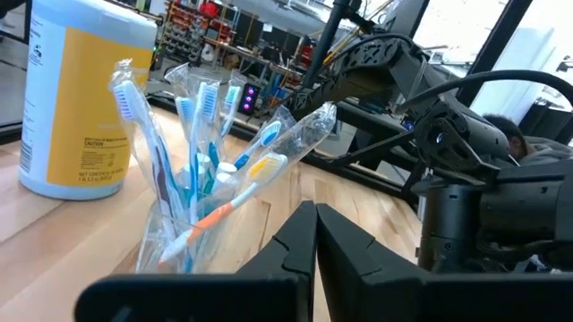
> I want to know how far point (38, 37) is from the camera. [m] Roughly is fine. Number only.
0.24
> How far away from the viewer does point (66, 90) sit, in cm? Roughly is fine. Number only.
25
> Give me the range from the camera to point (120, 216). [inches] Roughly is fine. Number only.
11
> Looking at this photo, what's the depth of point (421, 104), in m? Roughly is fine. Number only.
0.28
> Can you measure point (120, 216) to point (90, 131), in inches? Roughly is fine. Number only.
3
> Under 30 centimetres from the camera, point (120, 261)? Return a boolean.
True
